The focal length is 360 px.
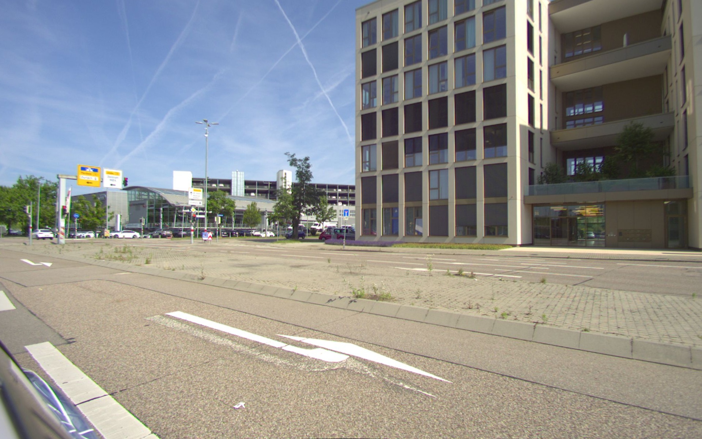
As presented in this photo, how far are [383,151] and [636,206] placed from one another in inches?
908

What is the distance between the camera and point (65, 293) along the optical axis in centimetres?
835

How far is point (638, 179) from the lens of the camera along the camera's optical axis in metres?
29.9

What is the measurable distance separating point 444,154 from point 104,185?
32.4 metres

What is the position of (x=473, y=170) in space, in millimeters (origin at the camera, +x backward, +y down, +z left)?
(-34376, -4406, -12023)

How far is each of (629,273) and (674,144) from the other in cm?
3264

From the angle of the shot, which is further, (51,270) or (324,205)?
(324,205)

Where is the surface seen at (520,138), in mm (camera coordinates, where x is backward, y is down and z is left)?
(-33098, -7029, -15837)

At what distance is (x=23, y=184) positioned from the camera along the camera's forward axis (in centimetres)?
7457

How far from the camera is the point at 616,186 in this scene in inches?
1186

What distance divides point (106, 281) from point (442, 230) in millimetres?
30426

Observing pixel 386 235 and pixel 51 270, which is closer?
pixel 51 270

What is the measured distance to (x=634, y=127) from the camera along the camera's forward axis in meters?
30.4

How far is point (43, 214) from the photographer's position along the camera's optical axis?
227 ft

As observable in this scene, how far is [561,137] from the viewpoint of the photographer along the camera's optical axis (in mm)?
39325

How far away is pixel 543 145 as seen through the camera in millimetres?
38568

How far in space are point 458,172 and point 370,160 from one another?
1033 cm

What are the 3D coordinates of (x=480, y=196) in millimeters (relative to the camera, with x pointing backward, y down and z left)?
(-33701, -1973, -12522)

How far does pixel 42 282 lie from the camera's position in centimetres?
1018

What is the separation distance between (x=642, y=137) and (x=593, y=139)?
888 centimetres

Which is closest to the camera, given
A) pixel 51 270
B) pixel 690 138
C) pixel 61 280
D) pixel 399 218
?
pixel 61 280

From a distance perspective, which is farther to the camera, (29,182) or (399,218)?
(29,182)

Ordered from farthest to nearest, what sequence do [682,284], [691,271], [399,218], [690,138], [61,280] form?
[399,218] → [690,138] → [691,271] → [61,280] → [682,284]
